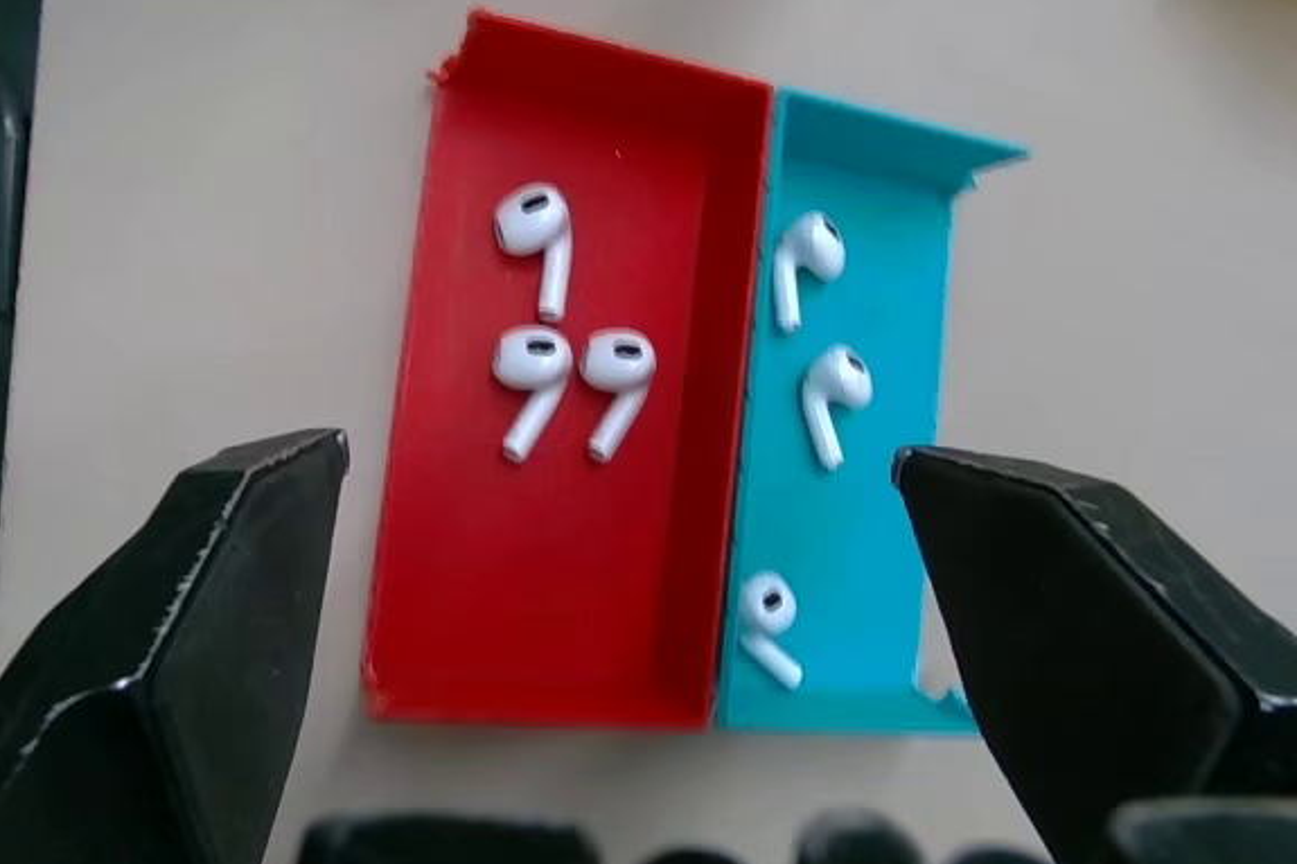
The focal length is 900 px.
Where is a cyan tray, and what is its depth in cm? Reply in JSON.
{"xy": [878, 321], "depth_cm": 24.1}
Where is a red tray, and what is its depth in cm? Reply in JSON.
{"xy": [429, 549], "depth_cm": 20.5}
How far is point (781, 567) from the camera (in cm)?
22.8
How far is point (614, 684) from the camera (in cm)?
21.3
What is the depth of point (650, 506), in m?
0.220
